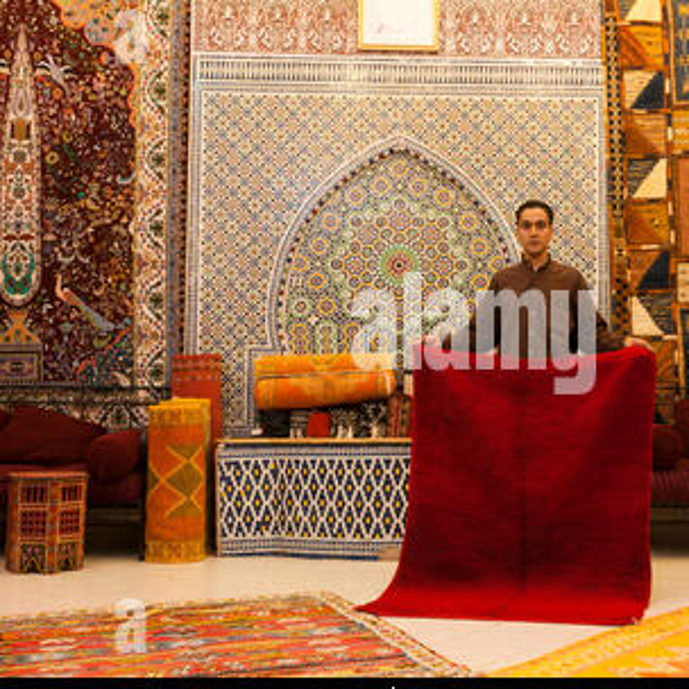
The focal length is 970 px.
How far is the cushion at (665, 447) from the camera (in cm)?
531.6
